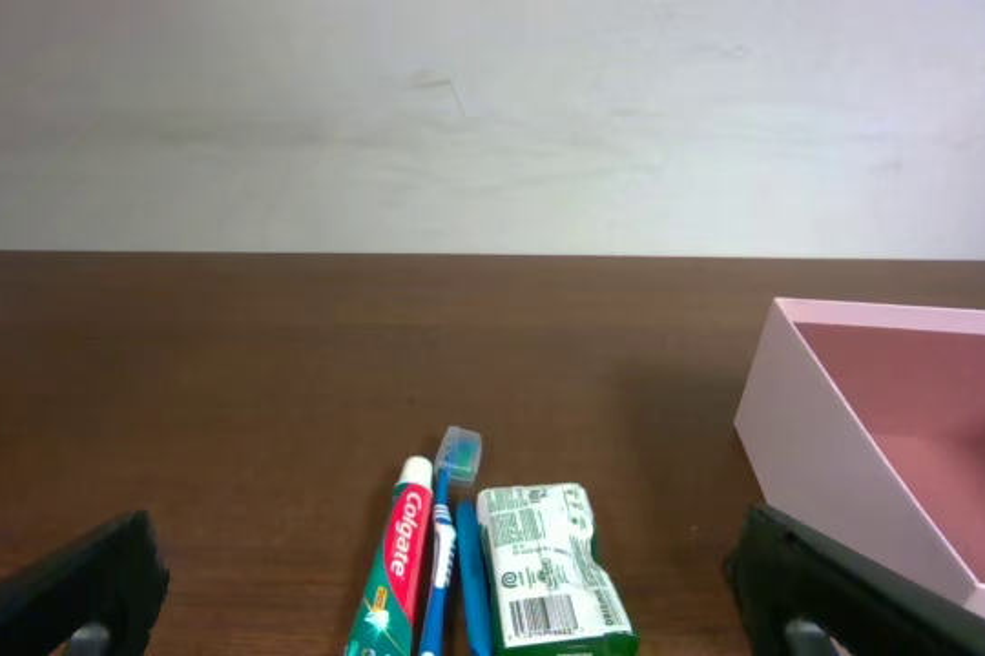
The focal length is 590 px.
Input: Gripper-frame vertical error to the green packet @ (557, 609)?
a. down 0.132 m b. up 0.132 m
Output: a
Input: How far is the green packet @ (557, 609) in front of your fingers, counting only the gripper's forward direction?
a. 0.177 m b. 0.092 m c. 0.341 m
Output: b
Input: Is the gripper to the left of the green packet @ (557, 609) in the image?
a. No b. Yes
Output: b
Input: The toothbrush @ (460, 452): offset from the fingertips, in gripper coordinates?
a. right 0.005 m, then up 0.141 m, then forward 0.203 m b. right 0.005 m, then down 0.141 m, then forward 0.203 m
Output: b
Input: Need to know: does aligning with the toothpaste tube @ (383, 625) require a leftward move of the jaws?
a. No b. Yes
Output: b
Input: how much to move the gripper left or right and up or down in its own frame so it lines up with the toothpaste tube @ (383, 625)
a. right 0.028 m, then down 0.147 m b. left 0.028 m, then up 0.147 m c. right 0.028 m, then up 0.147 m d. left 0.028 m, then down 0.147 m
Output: d
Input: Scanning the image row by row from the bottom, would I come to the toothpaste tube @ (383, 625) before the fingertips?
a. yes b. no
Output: a
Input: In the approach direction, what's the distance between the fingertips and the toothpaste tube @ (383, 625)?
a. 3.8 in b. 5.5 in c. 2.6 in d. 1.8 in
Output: a
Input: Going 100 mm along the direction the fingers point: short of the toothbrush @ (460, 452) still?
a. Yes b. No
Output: a
